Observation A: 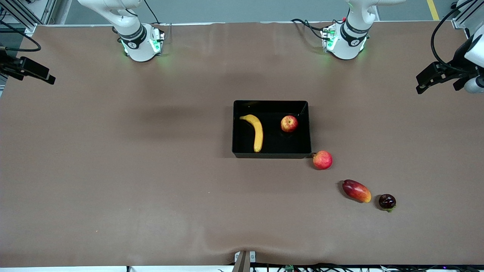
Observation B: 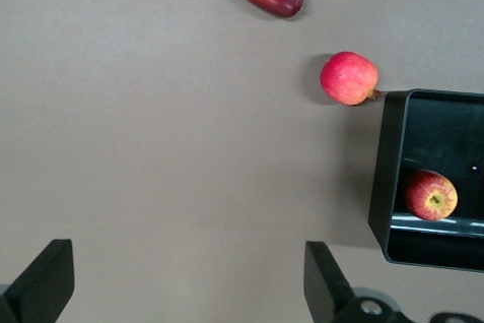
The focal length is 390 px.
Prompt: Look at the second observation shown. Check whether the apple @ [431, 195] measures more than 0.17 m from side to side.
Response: No.

